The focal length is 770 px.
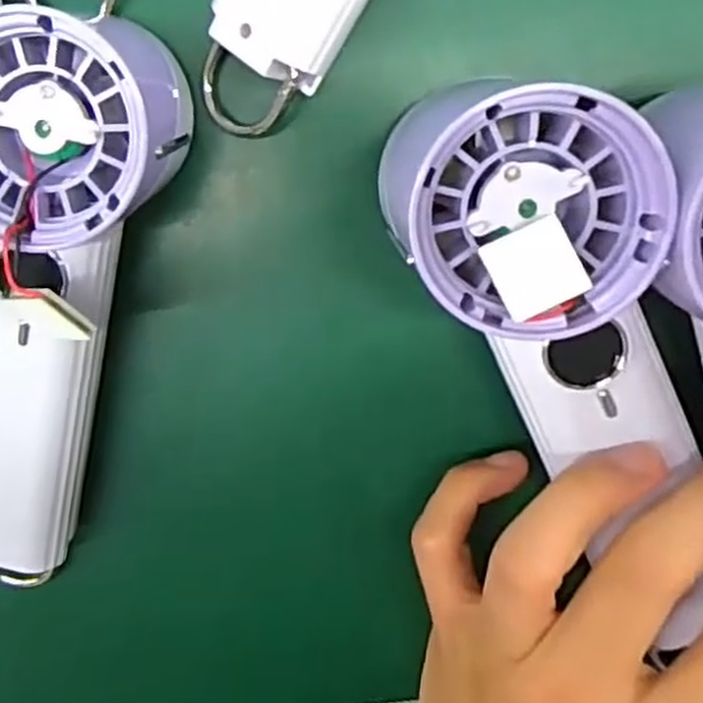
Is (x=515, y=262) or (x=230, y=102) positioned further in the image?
(x=230, y=102)

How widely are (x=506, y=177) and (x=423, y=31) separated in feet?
0.282

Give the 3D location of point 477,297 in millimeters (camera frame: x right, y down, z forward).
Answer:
(32, -15, 206)

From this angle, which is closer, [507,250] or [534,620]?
[507,250]

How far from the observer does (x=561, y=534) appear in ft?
0.727

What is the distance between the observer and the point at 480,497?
25.5 centimetres

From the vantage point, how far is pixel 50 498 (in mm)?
239

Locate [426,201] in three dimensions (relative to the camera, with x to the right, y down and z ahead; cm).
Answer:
(1.8, -3.8, 19.4)

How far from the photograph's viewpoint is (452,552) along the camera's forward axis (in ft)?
0.825

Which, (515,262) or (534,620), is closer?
(515,262)

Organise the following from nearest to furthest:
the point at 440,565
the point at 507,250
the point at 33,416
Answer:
the point at 507,250
the point at 33,416
the point at 440,565

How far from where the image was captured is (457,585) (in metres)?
0.251

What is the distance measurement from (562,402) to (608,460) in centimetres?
1.8

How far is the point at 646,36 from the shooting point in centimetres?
26.2

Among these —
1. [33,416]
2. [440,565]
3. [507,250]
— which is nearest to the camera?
[507,250]

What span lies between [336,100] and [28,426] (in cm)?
14.7

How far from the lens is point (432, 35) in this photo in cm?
25.7

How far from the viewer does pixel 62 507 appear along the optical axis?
0.802ft

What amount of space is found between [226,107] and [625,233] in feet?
0.415

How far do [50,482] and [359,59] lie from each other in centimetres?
17.1

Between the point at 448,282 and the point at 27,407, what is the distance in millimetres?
128

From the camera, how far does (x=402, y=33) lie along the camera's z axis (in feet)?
0.833

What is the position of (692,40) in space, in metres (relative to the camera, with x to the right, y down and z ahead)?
(0.113, -0.104, 0.262)
